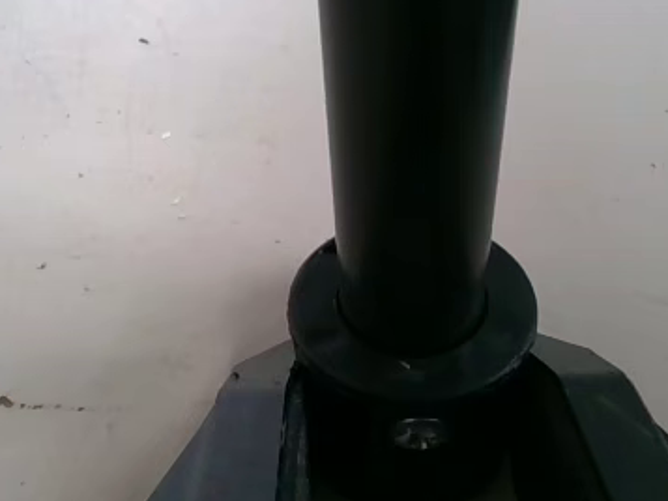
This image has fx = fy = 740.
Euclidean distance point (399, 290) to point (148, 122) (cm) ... 9.6
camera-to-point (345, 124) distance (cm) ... 6.7
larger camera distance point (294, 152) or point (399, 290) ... point (294, 152)
